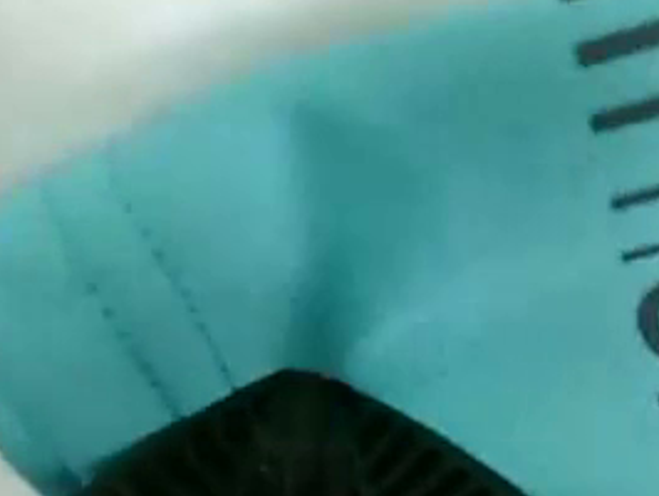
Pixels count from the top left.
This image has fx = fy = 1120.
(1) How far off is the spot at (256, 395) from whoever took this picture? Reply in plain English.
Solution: Its depth is about 4.8 in.
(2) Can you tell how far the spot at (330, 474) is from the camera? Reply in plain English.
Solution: Around 4.5 in.
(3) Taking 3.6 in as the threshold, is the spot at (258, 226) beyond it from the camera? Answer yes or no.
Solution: yes
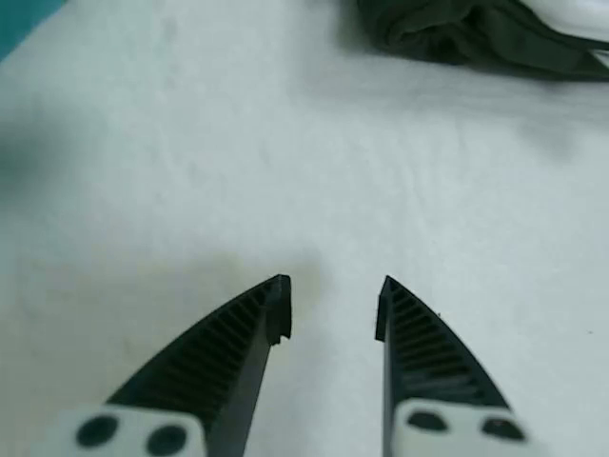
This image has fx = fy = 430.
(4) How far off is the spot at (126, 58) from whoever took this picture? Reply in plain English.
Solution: Its depth is about 6.0 in.
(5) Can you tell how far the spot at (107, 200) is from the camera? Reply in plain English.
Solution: Around 5.6 in.
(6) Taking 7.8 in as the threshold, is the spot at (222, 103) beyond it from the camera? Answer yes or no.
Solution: no
